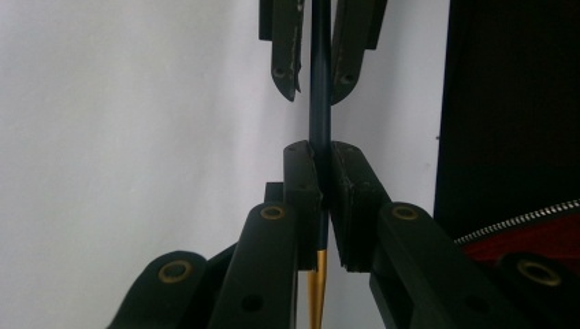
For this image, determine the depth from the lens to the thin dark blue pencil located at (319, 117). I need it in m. Around 0.093 metres
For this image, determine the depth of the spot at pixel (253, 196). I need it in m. Around 0.169 metres
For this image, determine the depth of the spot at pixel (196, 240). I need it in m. Around 0.164 metres
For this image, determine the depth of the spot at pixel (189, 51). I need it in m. Around 0.168 metres
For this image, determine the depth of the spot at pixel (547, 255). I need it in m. Around 0.157 metres
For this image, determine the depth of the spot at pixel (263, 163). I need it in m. Around 0.171 metres
